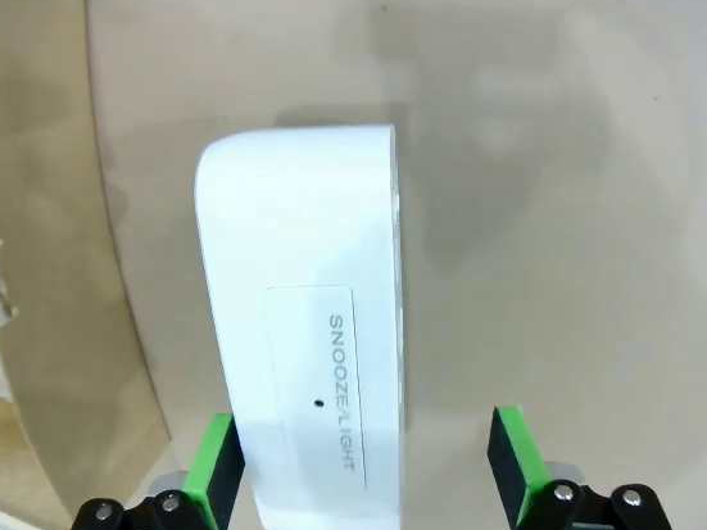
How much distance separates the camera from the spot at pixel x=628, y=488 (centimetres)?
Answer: Around 8.7 centimetres.
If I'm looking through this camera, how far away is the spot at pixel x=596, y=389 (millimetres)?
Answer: It's 183 millimetres away.
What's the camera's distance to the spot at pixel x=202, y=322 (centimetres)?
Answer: I'd estimate 20.2 centimetres.
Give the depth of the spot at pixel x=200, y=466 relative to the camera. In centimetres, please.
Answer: 11.0 centimetres, roughly.
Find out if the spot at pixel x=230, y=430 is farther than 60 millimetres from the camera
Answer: Yes
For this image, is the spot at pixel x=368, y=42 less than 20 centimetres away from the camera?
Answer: Yes
